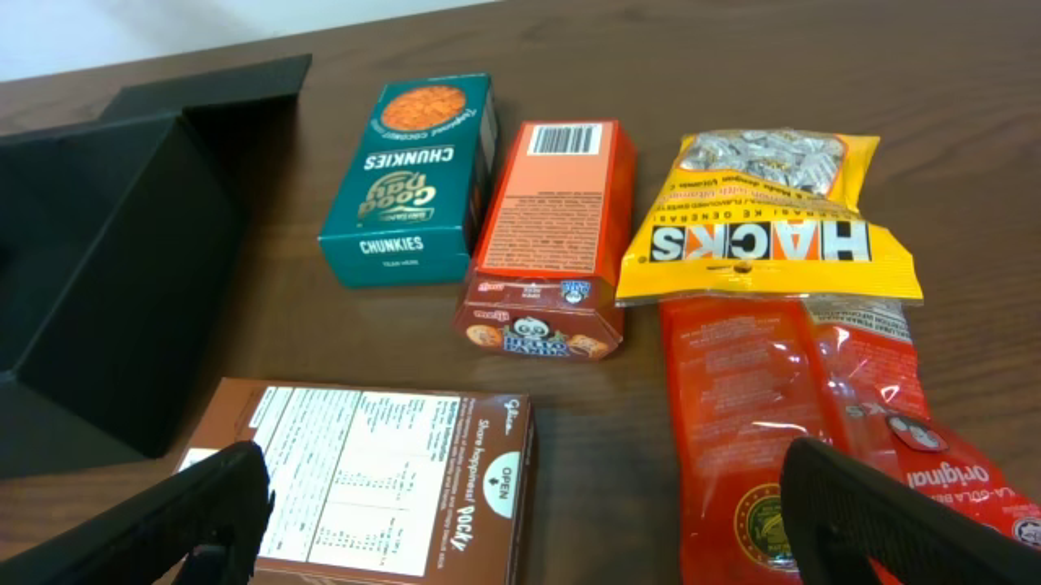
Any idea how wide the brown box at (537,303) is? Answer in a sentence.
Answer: From the image, the width of the brown box at (537,303) is estimated at 7.0 cm.
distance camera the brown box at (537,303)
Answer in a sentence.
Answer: The estimated depth of the brown box at (537,303) from the camera is 23.4 cm.
